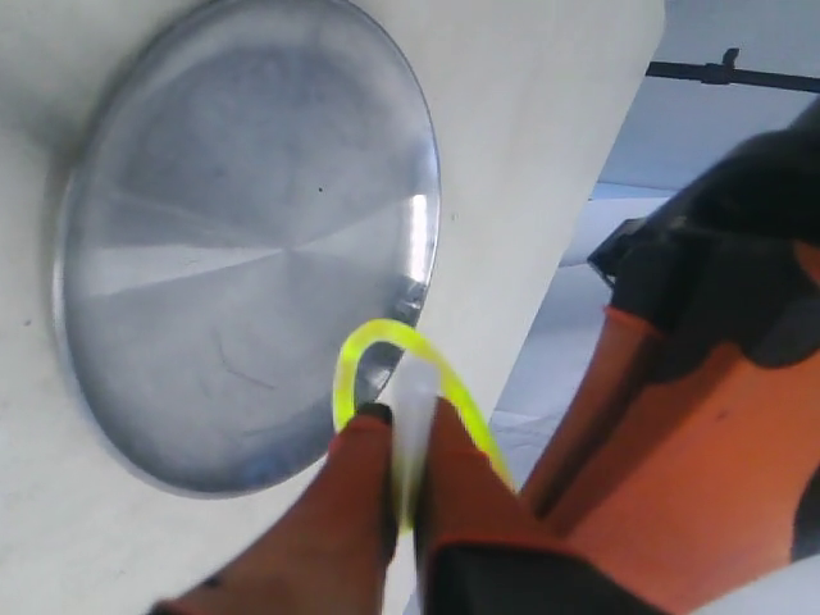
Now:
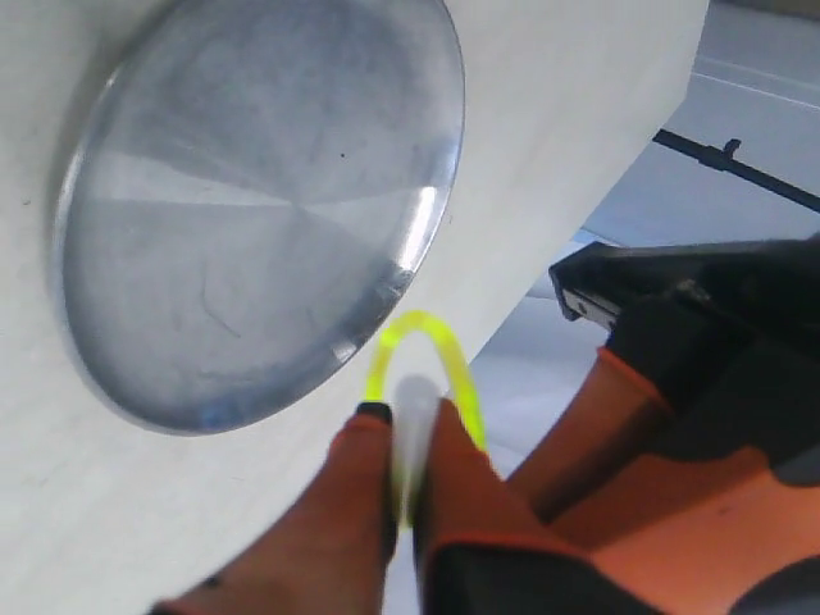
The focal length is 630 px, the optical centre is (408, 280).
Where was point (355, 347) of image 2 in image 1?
[388, 370]
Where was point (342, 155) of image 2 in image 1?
[320, 189]
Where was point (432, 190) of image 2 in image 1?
[421, 197]
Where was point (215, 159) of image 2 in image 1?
[195, 229]
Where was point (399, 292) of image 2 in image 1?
[416, 305]
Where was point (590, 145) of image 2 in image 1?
[575, 105]
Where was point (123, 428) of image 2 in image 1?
[184, 503]
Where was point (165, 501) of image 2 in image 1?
hidden
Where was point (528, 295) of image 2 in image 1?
[561, 266]
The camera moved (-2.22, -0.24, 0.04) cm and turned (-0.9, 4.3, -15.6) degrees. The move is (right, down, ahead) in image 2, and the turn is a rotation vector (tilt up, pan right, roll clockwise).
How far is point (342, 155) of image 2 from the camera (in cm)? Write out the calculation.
Match in image 1: (320, 189)
Lens distortion: small
Corrected for the turn = (320, 189) rotated by (0.9, -4.3, 15.6) degrees = (301, 151)
Disparity in x = 301 - 342 = -41 px
Pixels from centre = 301 - 408 = -107 px
Depth = (focal length * move right - pixels from centre * move ahead) / disparity = (630 * (-2.22) - (-107) * 0.04) / (-41) = (-1398.6 - (-4.28)) / (-41) = -1394.32 / (-41) = 34.0 cm
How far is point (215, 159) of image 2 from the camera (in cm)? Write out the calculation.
Match in image 1: (195, 229)
Lens distortion: small
Corrected for the turn = (195, 229) rotated by (0.9, -4.3, 15.6) degrees = (165, 154)
Disparity in x = 165 - 215 = -50 px
Pixels from centre = 165 - 408 = -243 px
Depth = (focal length * move right - pixels from centre * move ahead) / disparity = (630 * (-2.22) - (-243) * 0.04) / (-50) = (-1398.6 - (-9.72)) / (-50) = -1388.88 / (-50) = 27.8 cm
